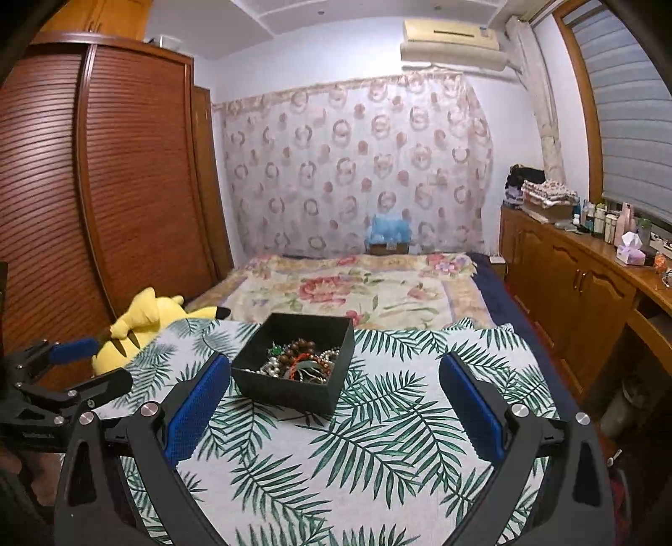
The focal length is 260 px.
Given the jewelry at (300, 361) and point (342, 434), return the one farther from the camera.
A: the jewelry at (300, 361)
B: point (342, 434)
A

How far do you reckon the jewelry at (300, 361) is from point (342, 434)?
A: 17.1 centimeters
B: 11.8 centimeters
B

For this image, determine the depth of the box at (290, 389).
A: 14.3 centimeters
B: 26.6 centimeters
B

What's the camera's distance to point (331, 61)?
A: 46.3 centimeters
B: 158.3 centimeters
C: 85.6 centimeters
B

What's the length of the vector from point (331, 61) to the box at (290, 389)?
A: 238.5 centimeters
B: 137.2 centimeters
A

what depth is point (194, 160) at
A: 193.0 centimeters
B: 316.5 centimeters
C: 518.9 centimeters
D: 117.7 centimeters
D

